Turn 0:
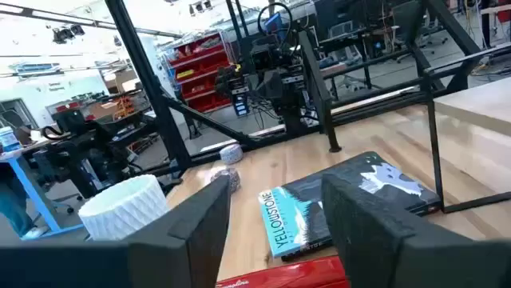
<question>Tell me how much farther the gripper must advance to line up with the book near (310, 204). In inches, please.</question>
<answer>9.1</answer>
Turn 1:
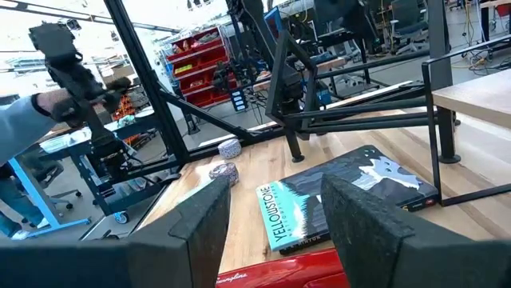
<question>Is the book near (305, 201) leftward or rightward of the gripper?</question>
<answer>right</answer>
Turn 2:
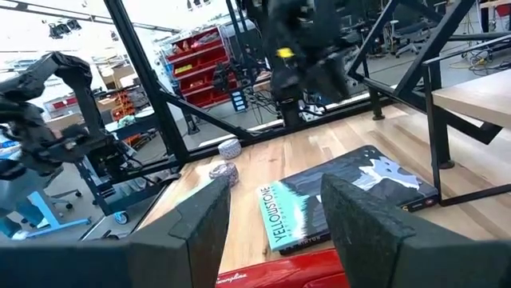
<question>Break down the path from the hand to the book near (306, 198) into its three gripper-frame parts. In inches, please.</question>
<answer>right: 2.6, down: 6.2, forward: 9.2</answer>
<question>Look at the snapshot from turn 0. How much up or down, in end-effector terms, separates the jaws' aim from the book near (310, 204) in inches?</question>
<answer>down: 6.5</answer>
